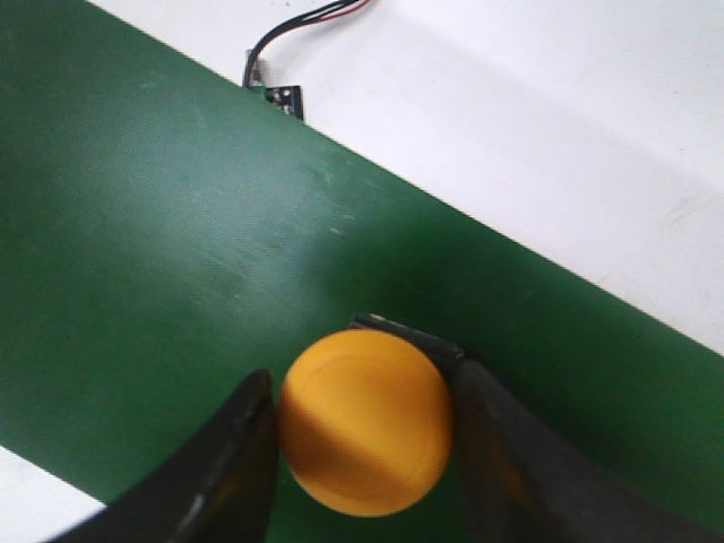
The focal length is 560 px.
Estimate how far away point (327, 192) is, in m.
0.190
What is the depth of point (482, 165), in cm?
25.7
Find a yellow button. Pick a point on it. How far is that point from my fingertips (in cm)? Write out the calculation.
Where the fingertips would meet: at (372, 411), depth ≈ 11.7 cm
Yellow button: at (365, 415), depth ≈ 10.5 cm
Ahead = object depth - fingertip depth = 10.5 - 11.7 = -1.2 cm
Right of the fingertips ≈ -0.2 cm
Down from the fingertips ≈ -0.2 cm
Distance = √(ahead² + right² + down²) = √((-1.2)² + (-0.2)² + (-0.2)²) = 1.2 cm
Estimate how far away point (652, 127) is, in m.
0.260
